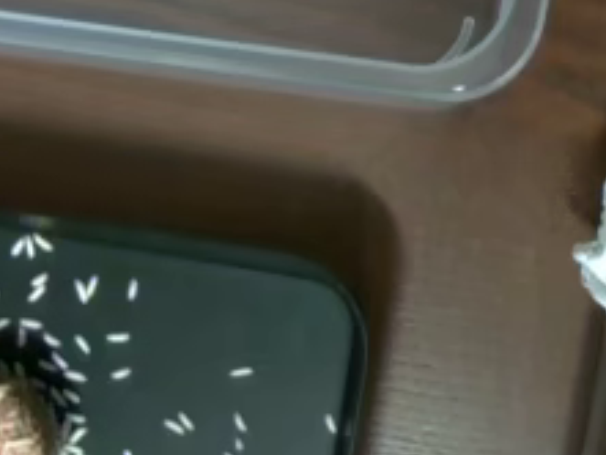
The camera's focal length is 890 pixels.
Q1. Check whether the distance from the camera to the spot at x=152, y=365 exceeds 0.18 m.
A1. Yes.

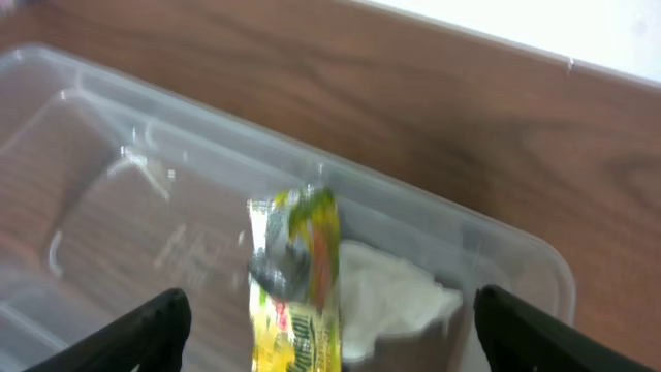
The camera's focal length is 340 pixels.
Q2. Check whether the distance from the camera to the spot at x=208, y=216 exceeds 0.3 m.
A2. No.

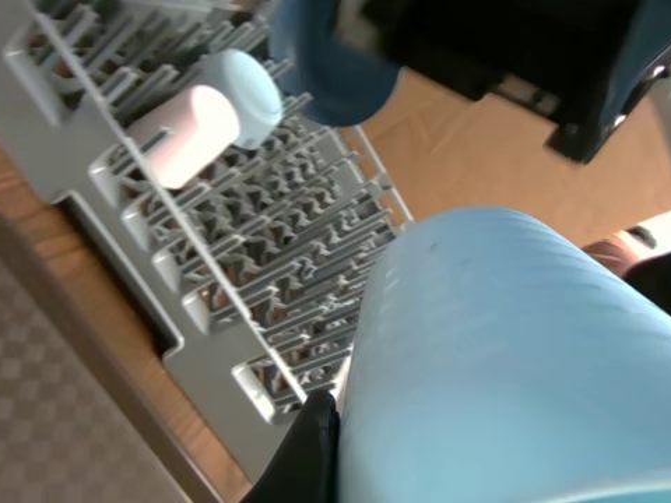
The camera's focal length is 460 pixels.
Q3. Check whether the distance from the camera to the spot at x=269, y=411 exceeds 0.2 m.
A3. Yes.

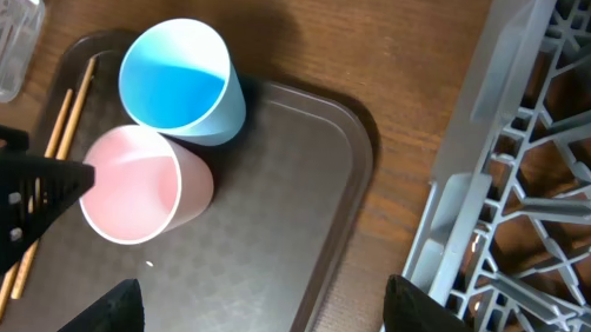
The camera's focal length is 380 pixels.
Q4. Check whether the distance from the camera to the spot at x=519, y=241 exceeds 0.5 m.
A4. No.

